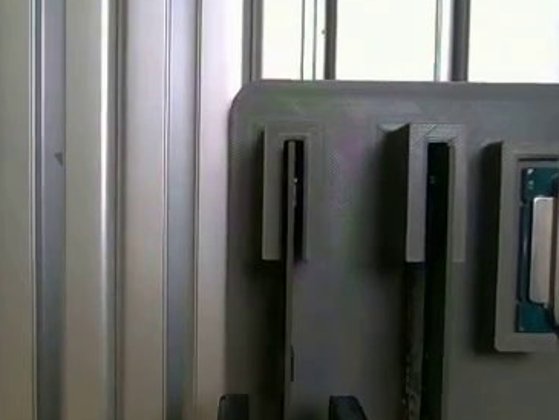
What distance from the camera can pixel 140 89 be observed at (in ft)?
0.594

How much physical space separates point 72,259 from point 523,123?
13.9 centimetres

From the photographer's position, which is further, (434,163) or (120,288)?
(120,288)

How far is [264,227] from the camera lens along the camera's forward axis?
15.5 centimetres

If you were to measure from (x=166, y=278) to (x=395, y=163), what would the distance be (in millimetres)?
75

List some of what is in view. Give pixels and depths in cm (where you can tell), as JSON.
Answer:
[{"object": "grey holder", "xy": [351, 328], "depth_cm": 17.6}, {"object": "ram", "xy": [293, 265]}]

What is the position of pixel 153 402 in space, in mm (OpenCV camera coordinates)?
(-39, 59, 180)

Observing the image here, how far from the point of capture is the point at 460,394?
17.8 centimetres

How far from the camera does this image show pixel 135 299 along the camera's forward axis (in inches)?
7.10

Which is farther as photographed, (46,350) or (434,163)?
(46,350)

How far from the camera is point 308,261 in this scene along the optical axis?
0.576 feet

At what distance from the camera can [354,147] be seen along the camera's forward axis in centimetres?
17.6

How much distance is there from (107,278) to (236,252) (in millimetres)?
40

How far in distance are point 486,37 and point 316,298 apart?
0.304ft

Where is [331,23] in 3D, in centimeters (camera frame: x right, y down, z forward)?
(1.5, -5.6, 18.5)

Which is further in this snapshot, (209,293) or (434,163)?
(209,293)

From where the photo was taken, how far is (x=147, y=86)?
181 millimetres

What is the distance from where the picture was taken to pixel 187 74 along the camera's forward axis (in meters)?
0.183
